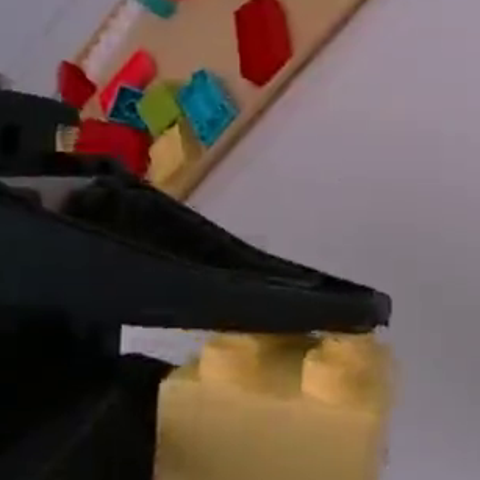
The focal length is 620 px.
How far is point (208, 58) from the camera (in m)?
0.50
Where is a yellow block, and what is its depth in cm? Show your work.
Location: (268, 455)
Endpoints: (156, 419), (386, 444)
Size in the image = sqrt((386 - 156)^2 + (444 - 419)^2) = 231 px
True size ≈ 3.3 cm
Distance from the camera = focal length * true size / size in the image = 620 * 3.3 / 231 = 8.9 cm
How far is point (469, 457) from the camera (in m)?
0.28
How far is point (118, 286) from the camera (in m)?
0.10
